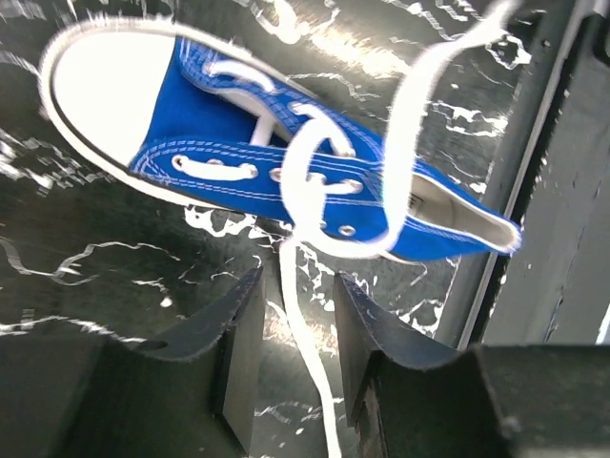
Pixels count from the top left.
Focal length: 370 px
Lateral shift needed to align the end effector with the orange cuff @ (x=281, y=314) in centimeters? orange cuff not found
